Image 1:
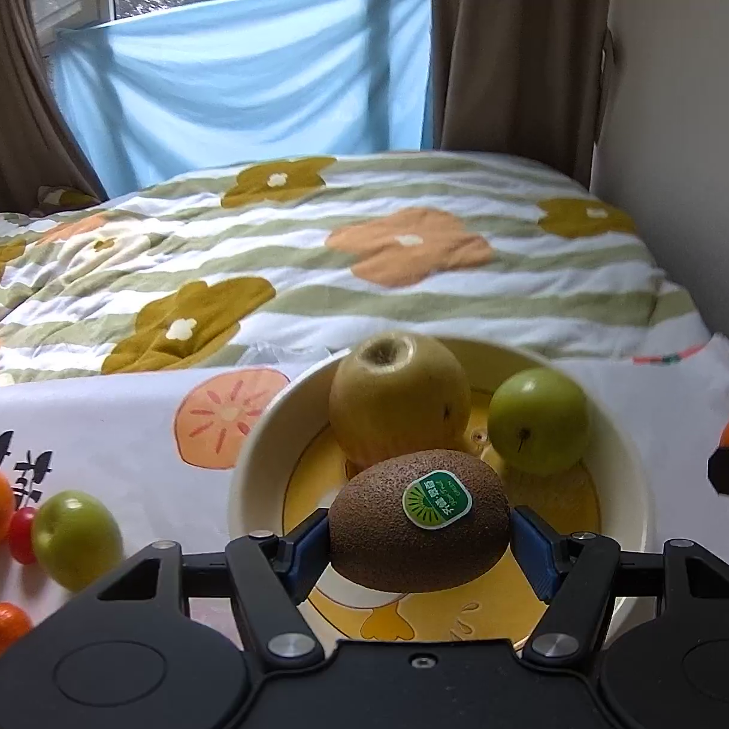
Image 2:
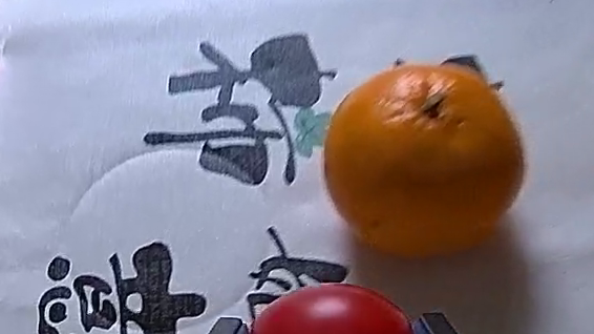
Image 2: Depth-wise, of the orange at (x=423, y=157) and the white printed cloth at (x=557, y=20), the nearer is the orange.
